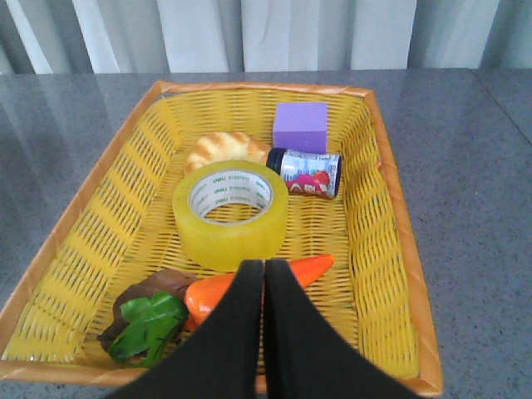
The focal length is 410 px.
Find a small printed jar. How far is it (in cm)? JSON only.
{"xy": [307, 173], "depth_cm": 42.2}
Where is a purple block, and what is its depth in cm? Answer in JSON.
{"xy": [301, 127], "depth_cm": 44.7}
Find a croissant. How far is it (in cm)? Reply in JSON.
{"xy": [225, 148], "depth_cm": 46.5}
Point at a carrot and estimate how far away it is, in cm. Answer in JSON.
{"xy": [307, 269], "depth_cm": 35.1}
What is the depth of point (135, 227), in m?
0.41
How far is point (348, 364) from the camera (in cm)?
6.6
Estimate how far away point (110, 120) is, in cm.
58.8
